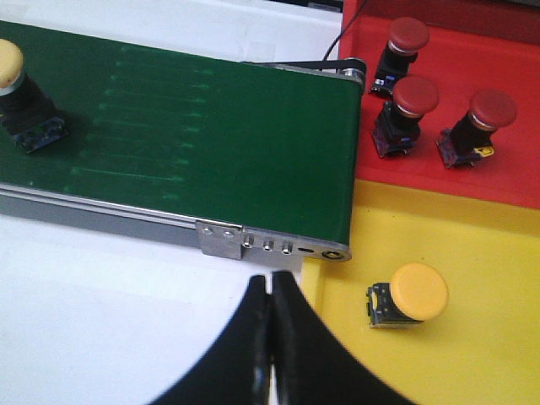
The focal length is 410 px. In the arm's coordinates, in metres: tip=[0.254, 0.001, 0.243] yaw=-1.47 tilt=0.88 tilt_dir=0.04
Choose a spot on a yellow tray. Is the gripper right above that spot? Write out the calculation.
Yellow tray: at (489, 338)
Spot straight below the gripper: (256, 386)
Error right in the picture ≈ 0.186 m
Error up in the picture ≈ 0.033 m
Picture right, in the arm's axes = (cos(yaw), sin(yaw)) = (cos(-1.47), sin(-1.47)) = (0.101, -0.995)
Picture up, in the arm's axes = (-sin(yaw), cos(yaw)) = (0.995, 0.101)
Move = error right × picture right + error up × picture up = 0.186 × (0.101, -0.995) + 0.033 × (0.995, 0.101) = (0.052, -0.182) m
Target = tip + move = (0.254, 0.001) + (0.052, -0.182) = (0.306, -0.181) m
Distance to move = √(0.052² + (-0.182)²) = 0.189 m
Lined up (within 0.02 m)? 0.189 ≥ 0.02, so no
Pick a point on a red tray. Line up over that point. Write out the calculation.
Red tray: at (472, 181)
Spot straight below the gripper: (256, 386)
Error right in the picture ≈ 0.205 m
Error up in the picture ≈ 0.174 m
Picture right, in the arm's axes = (cos(yaw), sin(yaw)) = (cos(-1.47), sin(-1.47)) = (0.101, -0.995)
Picture up, in the arm's axes = (-sin(yaw), cos(yaw)) = (0.995, 0.101)
Move = error right × picture right + error up × picture up = 0.205 × (0.101, -0.995) + 0.174 × (0.995, 0.101) = (0.194, -0.186) m
Target = tip + move = (0.254, 0.001) + (0.194, -0.186) = (0.448, -0.185) m
Distance to move = √(0.194² + (-0.186)²) = 0.269 m
Lined up already (within 0.02 m)? 0.269 ≥ 0.02, so no
